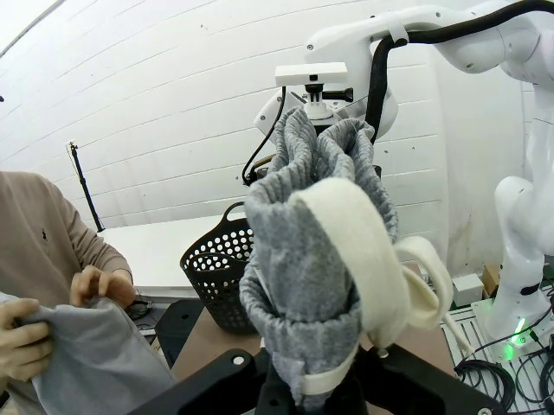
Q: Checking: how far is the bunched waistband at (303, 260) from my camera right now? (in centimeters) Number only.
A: 7.4
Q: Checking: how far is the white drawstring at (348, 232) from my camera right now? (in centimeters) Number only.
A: 7.1
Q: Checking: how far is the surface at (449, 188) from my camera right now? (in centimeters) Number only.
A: 158.8
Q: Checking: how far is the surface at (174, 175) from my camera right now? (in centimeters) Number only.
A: 184.1
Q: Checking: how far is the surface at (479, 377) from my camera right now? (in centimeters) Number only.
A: 53.4
